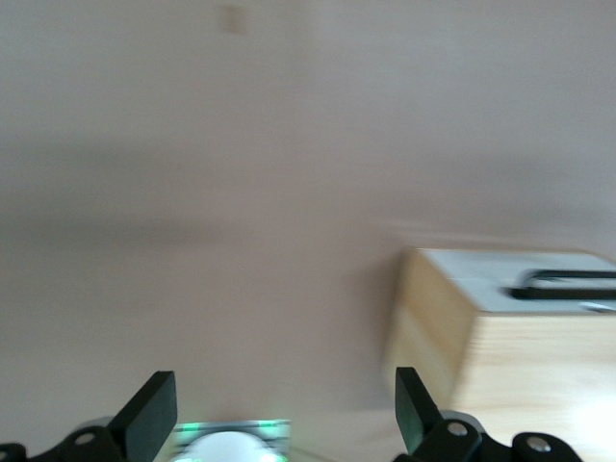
The remaining forward travel before the fingers are even with the handle at pixel [570, 294] is 28.7 cm.
To be in line with the handle at pixel [570, 294], the fingertips should slide 32.7 cm right.
